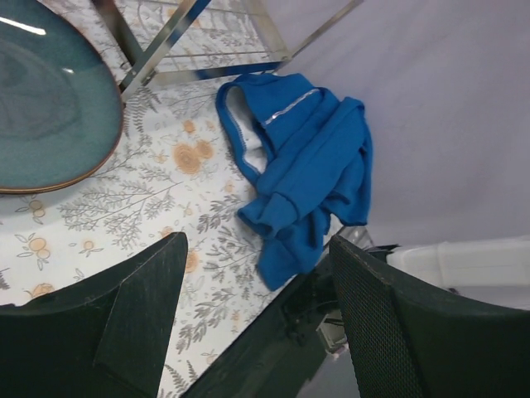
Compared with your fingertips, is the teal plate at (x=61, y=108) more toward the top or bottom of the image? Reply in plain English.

The teal plate at (x=61, y=108) is nearer the top of the image than the fingertips.

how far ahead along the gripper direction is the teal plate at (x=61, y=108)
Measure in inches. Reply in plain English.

To be level with the teal plate at (x=61, y=108), the gripper must still advance 7.6 in.

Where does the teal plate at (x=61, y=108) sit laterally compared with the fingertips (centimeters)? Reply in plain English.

The lateral shift required before the jaws line up with the teal plate at (x=61, y=108) is 19.6 cm to the left.

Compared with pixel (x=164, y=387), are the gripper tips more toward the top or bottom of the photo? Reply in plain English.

The gripper tips are closer to the top edge than pixel (x=164, y=387).

